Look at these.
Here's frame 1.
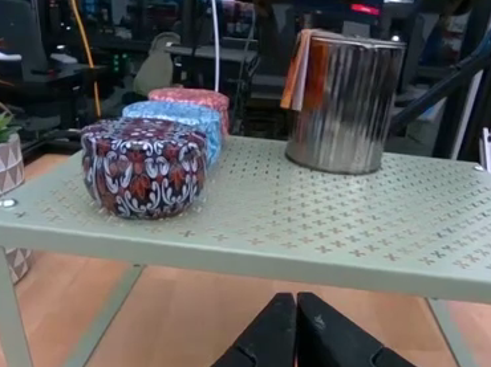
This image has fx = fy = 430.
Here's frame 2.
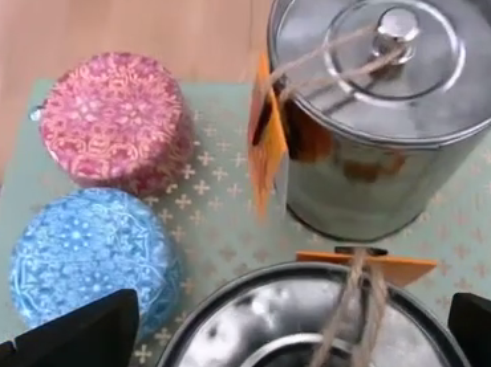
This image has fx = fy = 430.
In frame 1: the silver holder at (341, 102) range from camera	28.5 centimeters
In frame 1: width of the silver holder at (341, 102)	6.2 centimeters
